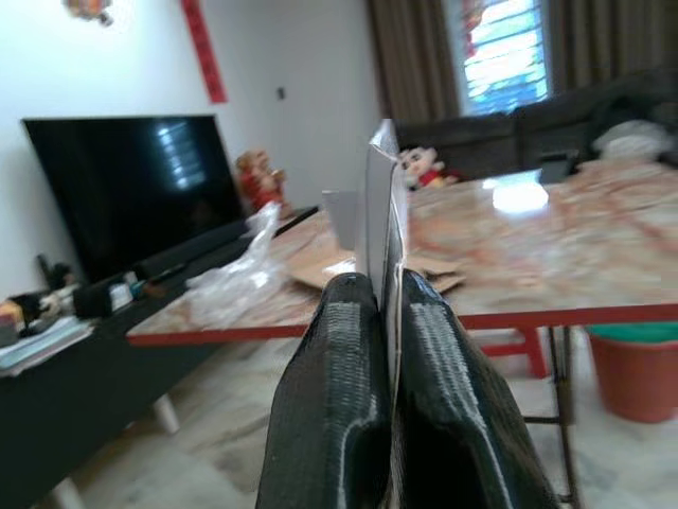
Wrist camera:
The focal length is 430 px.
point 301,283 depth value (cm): 60.7
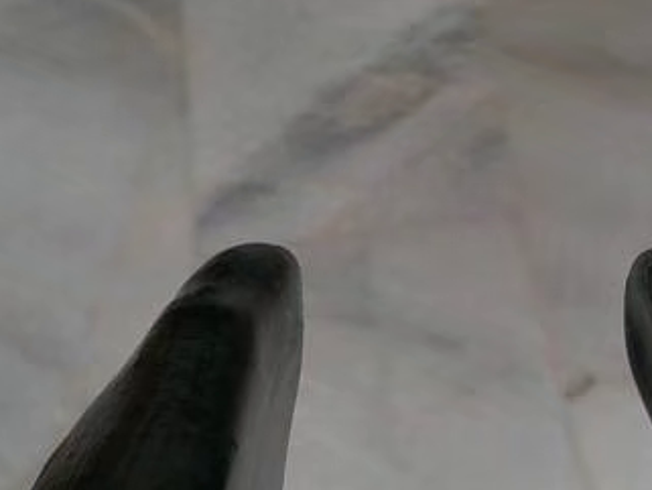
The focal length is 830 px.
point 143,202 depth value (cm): 83.3
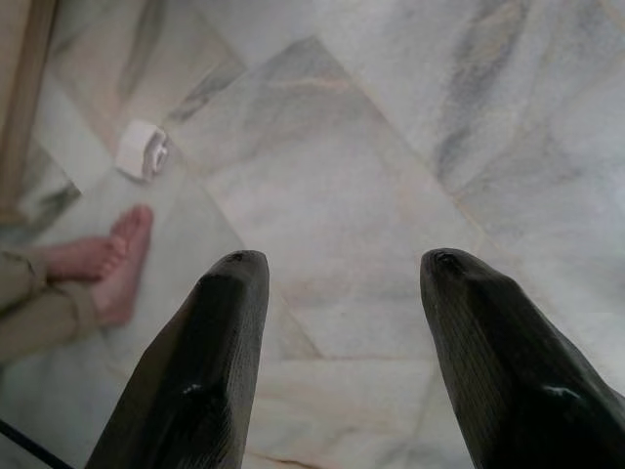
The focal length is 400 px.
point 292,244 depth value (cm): 67.9
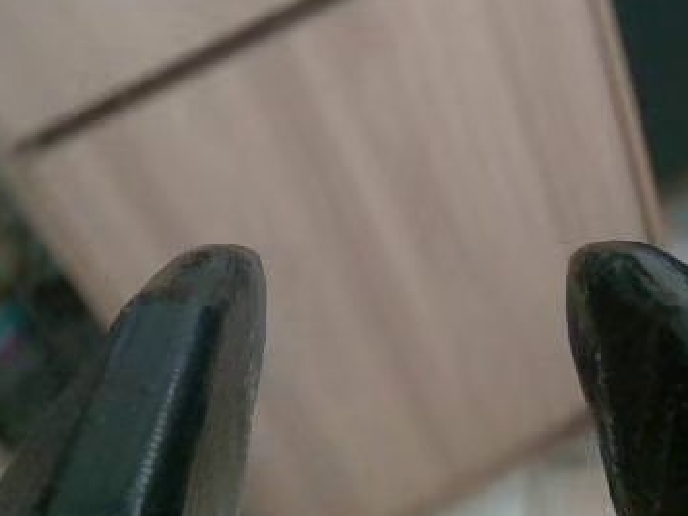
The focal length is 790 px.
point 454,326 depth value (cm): 83.5
